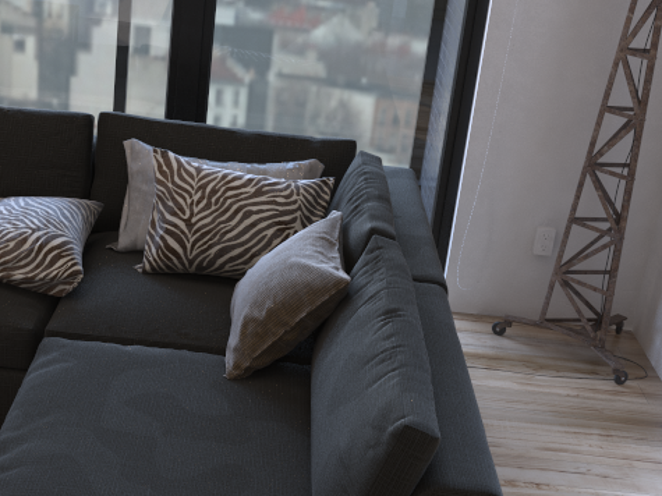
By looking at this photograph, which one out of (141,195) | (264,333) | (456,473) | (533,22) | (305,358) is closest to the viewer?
(456,473)

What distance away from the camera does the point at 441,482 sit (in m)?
2.12

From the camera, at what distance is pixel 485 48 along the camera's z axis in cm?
406

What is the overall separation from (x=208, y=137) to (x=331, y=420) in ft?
4.79

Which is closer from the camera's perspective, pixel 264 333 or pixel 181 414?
pixel 181 414

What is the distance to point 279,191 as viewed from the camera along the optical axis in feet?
11.1

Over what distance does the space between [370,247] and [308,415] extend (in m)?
0.43

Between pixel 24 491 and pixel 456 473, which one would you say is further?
pixel 24 491

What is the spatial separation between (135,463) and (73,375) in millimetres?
408

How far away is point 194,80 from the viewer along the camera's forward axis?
13.5ft

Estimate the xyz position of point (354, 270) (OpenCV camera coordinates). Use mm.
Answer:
(55, 54, 2901)

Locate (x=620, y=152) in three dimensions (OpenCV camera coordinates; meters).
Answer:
(0.97, -0.32, 4.20)

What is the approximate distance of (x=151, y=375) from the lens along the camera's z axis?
9.23 feet

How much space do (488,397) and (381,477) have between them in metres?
1.72

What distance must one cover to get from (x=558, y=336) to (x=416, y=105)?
0.94m

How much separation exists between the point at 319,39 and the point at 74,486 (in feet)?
7.13

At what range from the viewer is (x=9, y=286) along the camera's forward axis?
3.21m

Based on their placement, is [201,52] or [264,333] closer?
[264,333]

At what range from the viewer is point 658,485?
3.39m

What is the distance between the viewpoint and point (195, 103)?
4.16 metres

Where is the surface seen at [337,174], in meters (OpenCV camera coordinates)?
(0.02, -0.22, 3.69)

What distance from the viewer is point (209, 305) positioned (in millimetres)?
3225

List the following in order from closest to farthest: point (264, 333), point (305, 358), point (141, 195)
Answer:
point (264, 333) → point (305, 358) → point (141, 195)
